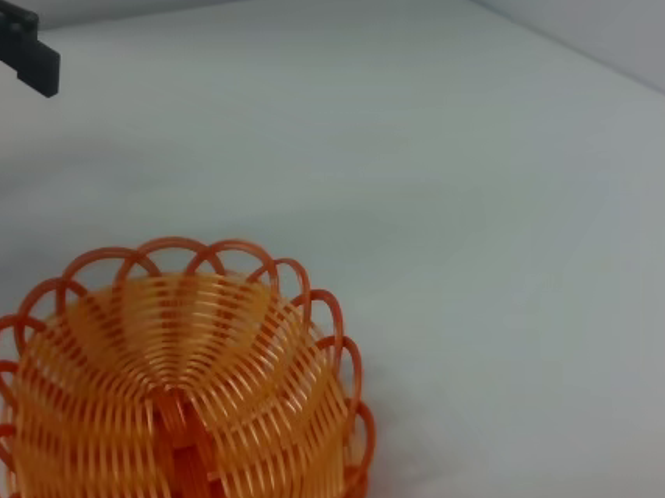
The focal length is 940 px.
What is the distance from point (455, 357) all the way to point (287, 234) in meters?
0.13

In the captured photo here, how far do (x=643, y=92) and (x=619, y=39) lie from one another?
0.05 m

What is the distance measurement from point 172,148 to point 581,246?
0.25 m

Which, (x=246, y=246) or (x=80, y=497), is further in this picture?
(x=246, y=246)

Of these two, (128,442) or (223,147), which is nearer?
(128,442)

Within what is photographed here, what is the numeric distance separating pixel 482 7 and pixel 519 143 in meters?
0.27

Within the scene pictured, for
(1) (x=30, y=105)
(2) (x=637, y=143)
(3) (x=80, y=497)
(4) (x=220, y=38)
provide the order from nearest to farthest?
(3) (x=80, y=497) < (2) (x=637, y=143) < (1) (x=30, y=105) < (4) (x=220, y=38)

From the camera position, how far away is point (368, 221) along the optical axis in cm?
47.3

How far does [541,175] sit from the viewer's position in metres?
0.51

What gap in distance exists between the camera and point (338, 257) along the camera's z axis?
444 mm

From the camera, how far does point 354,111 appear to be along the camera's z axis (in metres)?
0.60

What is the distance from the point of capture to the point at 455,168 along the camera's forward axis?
1.708 feet

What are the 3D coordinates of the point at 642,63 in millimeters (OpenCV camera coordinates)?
(198, -119, 609)

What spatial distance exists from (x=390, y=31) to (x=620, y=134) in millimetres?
245

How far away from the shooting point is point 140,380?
355 millimetres

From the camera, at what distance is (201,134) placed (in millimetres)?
579

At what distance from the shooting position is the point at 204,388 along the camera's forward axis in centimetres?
35.1

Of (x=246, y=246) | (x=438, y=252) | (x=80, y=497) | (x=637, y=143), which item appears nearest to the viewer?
(x=80, y=497)

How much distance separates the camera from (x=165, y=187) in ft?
1.70

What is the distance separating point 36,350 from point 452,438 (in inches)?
5.99

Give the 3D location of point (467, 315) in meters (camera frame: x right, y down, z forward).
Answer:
(0.057, 0.028, 0.399)

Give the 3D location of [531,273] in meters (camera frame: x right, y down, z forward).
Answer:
(0.089, 0.011, 0.424)

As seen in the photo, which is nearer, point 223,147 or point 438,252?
point 438,252
